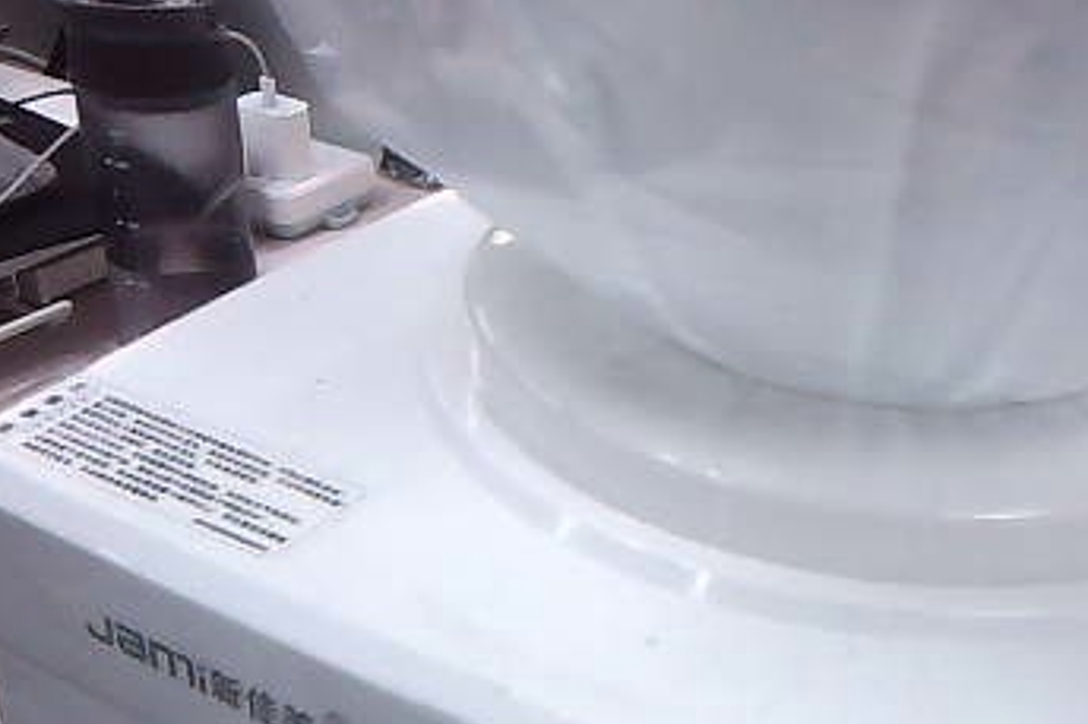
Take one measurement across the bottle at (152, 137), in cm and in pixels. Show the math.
Actual span ≈ 6.9 cm
Edge pixels: (85, 150), (234, 122)
Span in the image = √((234 − 85)² + (150 − 122)²) = 152 px
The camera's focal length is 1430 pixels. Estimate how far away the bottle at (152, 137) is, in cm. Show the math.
Depth = focal length × actual span ÷ span in the image = 1430 × 6.9 ÷ 152 = 64.9 cm
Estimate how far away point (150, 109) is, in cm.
65.2
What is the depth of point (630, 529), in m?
0.286
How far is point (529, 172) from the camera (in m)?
0.241
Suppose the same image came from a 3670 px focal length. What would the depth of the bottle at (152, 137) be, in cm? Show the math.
Depth = focal length × actual span ÷ span in the image = 3670 × 6.9 ÷ 152 = 166.6 cm
